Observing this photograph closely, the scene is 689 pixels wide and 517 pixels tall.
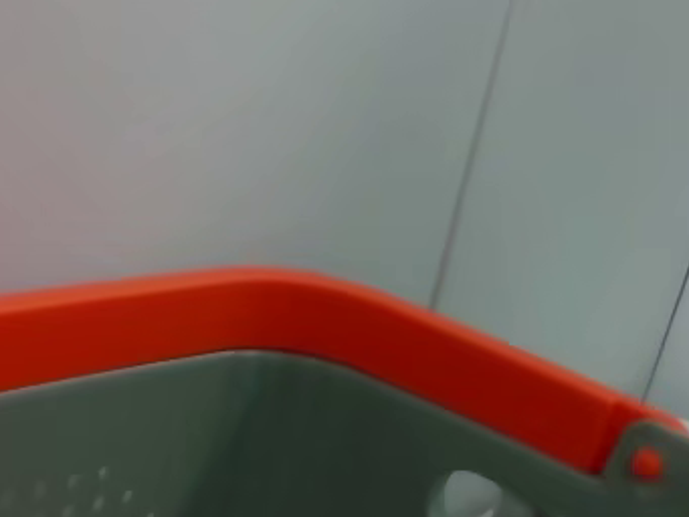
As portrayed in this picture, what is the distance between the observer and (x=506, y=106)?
0.531 m

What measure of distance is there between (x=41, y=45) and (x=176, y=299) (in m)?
0.077

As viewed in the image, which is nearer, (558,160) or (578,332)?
(558,160)

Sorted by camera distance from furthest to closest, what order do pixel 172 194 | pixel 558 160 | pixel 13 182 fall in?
1. pixel 558 160
2. pixel 172 194
3. pixel 13 182

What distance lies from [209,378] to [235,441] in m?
0.025

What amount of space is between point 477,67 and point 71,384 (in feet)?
0.793

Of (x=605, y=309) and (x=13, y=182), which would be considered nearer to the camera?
(x=13, y=182)

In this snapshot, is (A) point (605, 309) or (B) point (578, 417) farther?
(A) point (605, 309)

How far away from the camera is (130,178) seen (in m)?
0.355

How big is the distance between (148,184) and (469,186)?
0.664 feet

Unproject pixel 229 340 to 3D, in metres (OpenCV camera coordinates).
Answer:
(-0.034, 0.024, 0.363)

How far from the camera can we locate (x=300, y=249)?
17.29 inches

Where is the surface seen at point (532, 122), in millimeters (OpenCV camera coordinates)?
(85, -62, 561)

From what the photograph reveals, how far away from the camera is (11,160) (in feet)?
1.046

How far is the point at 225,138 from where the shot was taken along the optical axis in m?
0.384

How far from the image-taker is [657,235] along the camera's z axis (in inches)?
30.59

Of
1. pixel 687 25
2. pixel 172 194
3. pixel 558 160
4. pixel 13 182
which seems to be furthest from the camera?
pixel 687 25

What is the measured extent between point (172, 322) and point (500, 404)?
0.096 meters

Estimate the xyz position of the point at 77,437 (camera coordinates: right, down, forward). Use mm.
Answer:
(-72, 48, 332)

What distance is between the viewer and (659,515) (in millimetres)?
326

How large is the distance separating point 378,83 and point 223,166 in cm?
8.2

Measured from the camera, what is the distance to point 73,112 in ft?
1.082

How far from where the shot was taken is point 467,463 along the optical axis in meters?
0.358
